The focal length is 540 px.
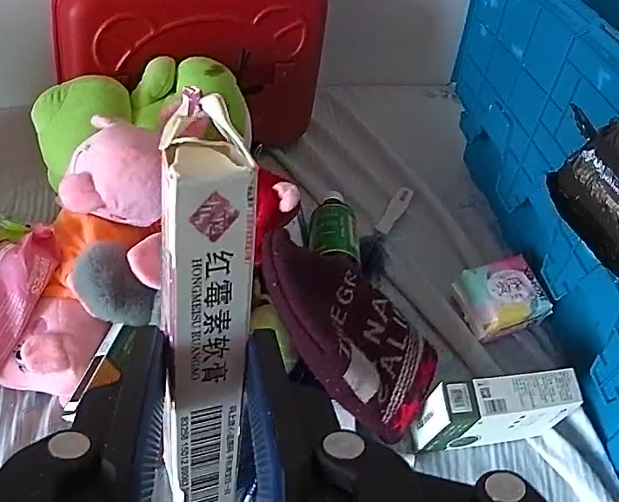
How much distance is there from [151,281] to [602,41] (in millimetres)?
442

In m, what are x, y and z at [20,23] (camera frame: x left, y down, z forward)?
(0.368, -0.299, 0.577)

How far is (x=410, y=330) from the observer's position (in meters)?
0.444

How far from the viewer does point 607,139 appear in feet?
0.602

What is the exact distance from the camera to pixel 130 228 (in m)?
0.434

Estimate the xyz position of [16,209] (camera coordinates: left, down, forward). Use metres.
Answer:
(0.328, -0.044, 0.537)

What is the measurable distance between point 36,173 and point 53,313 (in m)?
0.270

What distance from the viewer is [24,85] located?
2.120ft

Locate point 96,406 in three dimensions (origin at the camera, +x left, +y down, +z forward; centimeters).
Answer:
(3.8, 2.9, 9.0)

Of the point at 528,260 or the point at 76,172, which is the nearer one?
the point at 76,172

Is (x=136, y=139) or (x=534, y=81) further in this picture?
(x=534, y=81)

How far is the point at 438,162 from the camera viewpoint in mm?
732

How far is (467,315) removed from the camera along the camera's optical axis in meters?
0.544

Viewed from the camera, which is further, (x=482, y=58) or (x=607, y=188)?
(x=482, y=58)

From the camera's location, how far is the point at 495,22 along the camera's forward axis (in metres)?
0.555

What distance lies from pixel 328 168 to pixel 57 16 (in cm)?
37.1

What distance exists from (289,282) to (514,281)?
0.289 m

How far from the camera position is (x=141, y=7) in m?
0.464

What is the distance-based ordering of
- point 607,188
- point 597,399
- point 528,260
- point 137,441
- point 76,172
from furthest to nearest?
point 528,260 > point 597,399 > point 76,172 > point 607,188 > point 137,441

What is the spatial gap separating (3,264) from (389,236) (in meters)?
0.411

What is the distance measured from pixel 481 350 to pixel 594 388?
0.419 ft

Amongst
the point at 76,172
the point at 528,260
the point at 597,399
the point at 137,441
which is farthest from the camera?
the point at 528,260

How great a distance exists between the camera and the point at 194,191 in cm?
9.8
